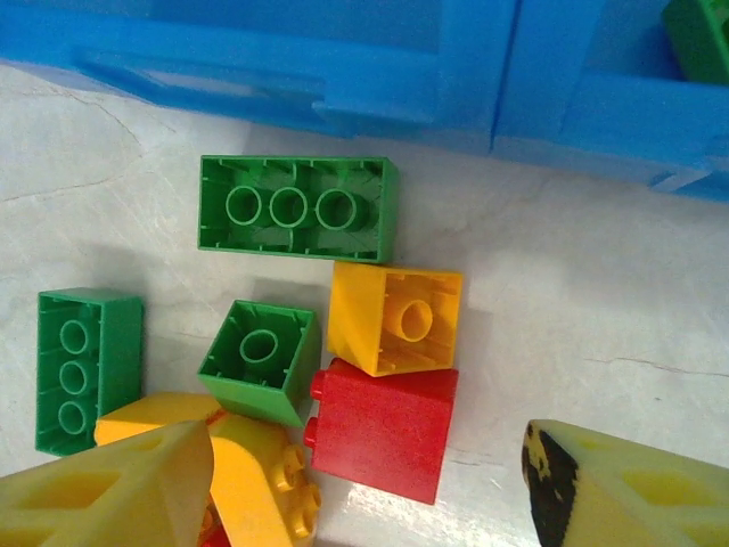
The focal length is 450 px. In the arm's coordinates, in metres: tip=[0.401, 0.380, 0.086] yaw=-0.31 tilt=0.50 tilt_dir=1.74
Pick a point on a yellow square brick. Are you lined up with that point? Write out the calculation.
Yellow square brick: pixel (398, 320)
Where the gripper would land: (396, 396)
Error right in the picture: about 0.000 m
Error up in the picture: about 0.021 m
Picture right, in the arm's axes = (cos(yaw), sin(yaw)) = (cos(-0.31), sin(-0.31)) = (0.952, -0.305)
Picture up, in the arm's axes = (-sin(yaw), cos(yaw)) = (0.305, 0.952)
Move = error right * picture right + error up * picture up = 0.000 * (0.952, -0.305) + 0.021 * (0.305, 0.952) = (0.006, 0.020) m
Goal = tip + move = (0.401, 0.380) + (0.006, 0.020) = (0.407, 0.400) m
Length of the move = sqrt(0.006^2 + 0.020^2) = 0.021 m
Lined up (within 0.02 m)? 0.021 >= 0.02, so no
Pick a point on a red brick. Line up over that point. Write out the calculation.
Red brick: pixel (382, 427)
Where the gripper would land: (396, 396)
Error right in the picture: about -0.004 m
Error up in the picture: about -0.010 m
Picture right, in the arm's axes = (cos(yaw), sin(yaw)) = (cos(-0.31), sin(-0.31)) = (0.952, -0.305)
Picture up, in the arm's axes = (-sin(yaw), cos(yaw)) = (0.305, 0.952)
Move = error right * picture right + error up * picture up = -0.004 * (0.952, -0.305) + (-0.010) * (0.305, 0.952) = (-0.007, -0.008) m
Goal = tip + move = (0.401, 0.380) + (-0.007, -0.008) = (0.394, 0.372) m
Length of the move = sqrt((-0.007)^2 + (-0.008)^2) = 0.011 m
Lined up before moving (within 0.02 m)? 0.011 < 0.02, so yes
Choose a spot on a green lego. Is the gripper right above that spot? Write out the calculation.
Green lego: pixel (695, 34)
Where the gripper would land: (396, 396)
Error right in the picture: about 0.078 m
Error up in the picture: about 0.095 m
Picture right, in the arm's axes = (cos(yaw), sin(yaw)) = (cos(-0.31), sin(-0.31)) = (0.952, -0.305)
Picture up, in the arm's axes = (-sin(yaw), cos(yaw)) = (0.305, 0.952)
Move = error right * picture right + error up * picture up = 0.078 * (0.952, -0.305) + 0.095 * (0.305, 0.952) = (0.103, 0.067) m
Goal = tip + move = (0.401, 0.380) + (0.103, 0.067) = (0.504, 0.447) m
Length of the move = sqrt(0.103^2 + 0.067^2) = 0.123 m
Lined up (within 0.02 m)? 0.123 >= 0.02, so no
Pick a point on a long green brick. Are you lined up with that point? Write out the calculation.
Long green brick: pixel (299, 207)
Where the gripper would land: (396, 396)
Error right in the picture: about -0.034 m
Error up in the picture: about 0.057 m
Picture right, in the arm's axes = (cos(yaw), sin(yaw)) = (cos(-0.31), sin(-0.31)) = (0.952, -0.305)
Picture up, in the arm's axes = (-sin(yaw), cos(yaw)) = (0.305, 0.952)
Move = error right * picture right + error up * picture up = -0.034 * (0.952, -0.305) + 0.057 * (0.305, 0.952) = (-0.015, 0.065) m
Goal = tip + move = (0.401, 0.380) + (-0.015, 0.065) = (0.386, 0.445) m
Length of the move = sqrt((-0.015)^2 + 0.065^2) = 0.067 m
Lined up (within 0.02 m)? 0.067 >= 0.02, so no
